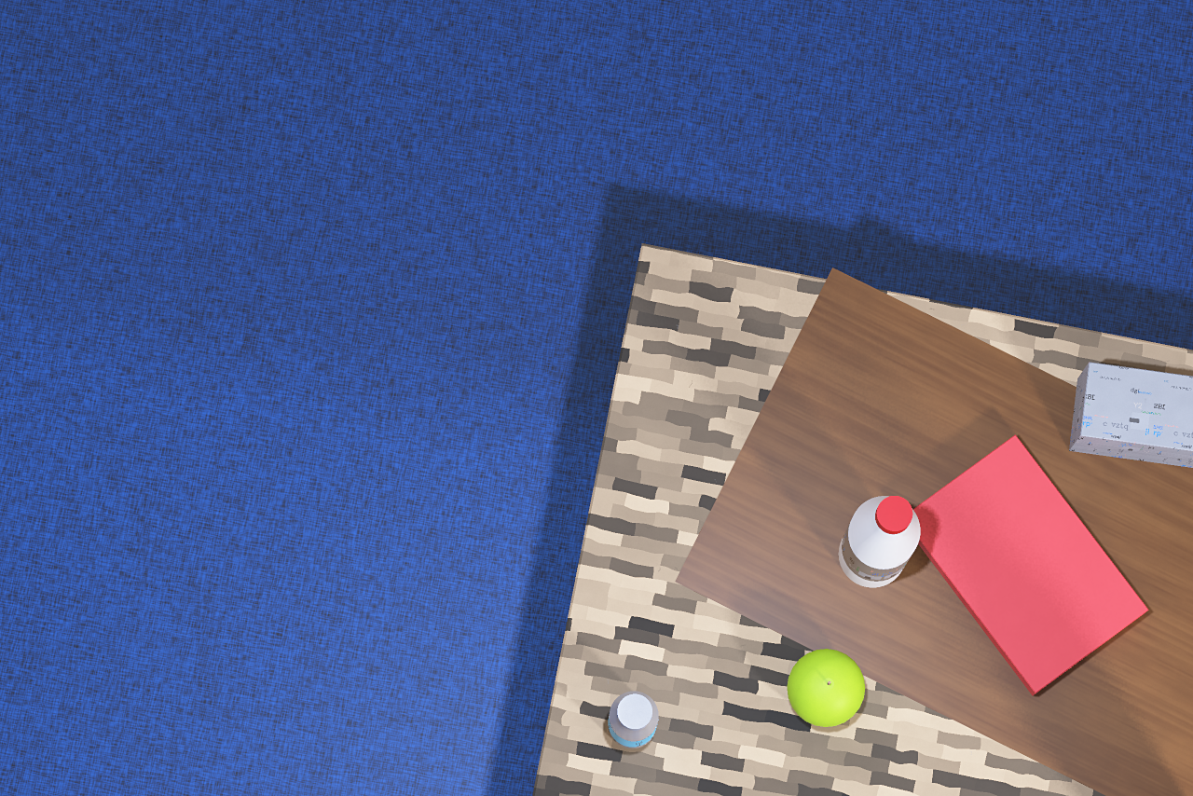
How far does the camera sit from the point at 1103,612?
3.582 meters

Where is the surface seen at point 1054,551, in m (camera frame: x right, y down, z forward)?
(0.404, 0.135, 3.592)

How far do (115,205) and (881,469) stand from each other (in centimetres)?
106.7

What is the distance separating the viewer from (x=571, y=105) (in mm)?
4348

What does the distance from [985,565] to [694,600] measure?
0.258 m

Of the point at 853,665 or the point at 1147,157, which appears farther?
the point at 1147,157

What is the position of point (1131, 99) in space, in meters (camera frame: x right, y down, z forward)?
(0.573, -0.319, 4.358)

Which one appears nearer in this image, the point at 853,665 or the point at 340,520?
the point at 853,665

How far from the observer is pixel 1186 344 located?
4310mm

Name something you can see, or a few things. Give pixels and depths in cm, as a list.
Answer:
- bottle (633, 720): 347.4 cm

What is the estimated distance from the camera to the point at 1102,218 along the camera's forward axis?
4333mm

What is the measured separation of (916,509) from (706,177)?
827 millimetres

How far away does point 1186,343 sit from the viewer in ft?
14.140

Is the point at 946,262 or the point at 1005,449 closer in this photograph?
the point at 1005,449

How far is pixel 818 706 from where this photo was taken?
3.527 m

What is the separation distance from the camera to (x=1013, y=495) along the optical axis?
11.812ft

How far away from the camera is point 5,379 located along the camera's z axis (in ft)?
14.056

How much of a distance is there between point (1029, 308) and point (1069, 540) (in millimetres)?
755
